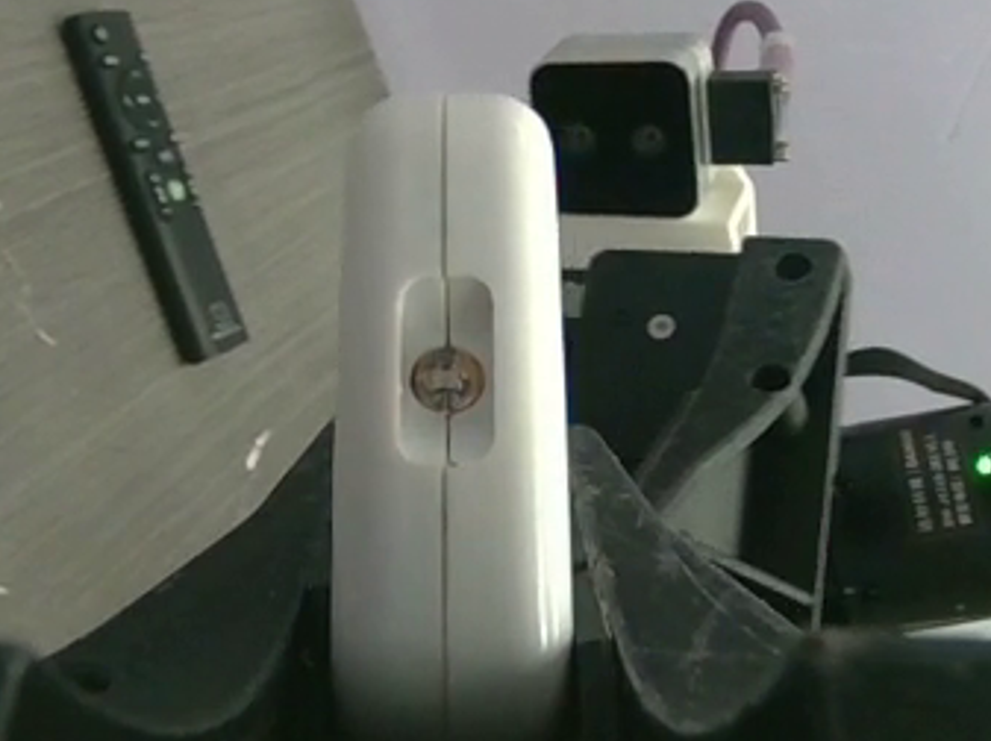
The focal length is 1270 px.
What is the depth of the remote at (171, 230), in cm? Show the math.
Physical span ≈ 15.0 cm
Opposite edges: (90, 13), (218, 354)
Span in pixels = √((218 - 90)² + (354 - 13)²) = 364 px
Depth = focal length · physical span / span in pixels = 1270 · 15.0 / 364 = 52.3 cm
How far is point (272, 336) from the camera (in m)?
0.60
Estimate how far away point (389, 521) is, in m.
0.09
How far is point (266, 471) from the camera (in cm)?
56.6
